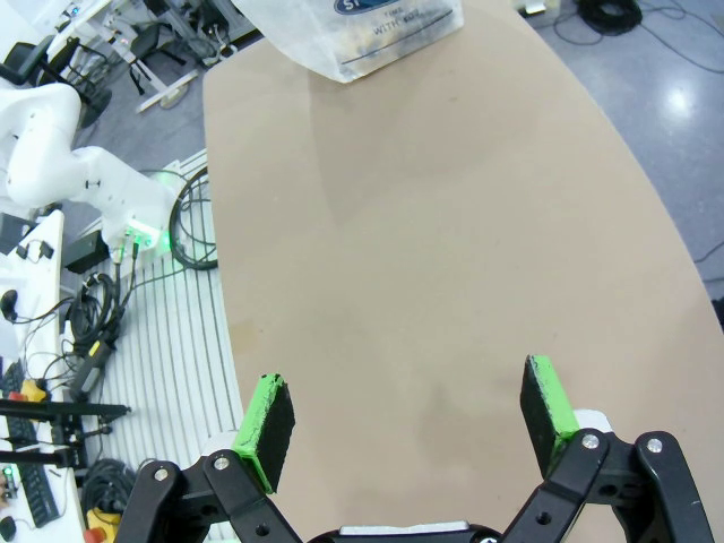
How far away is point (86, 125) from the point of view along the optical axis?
4.616ft
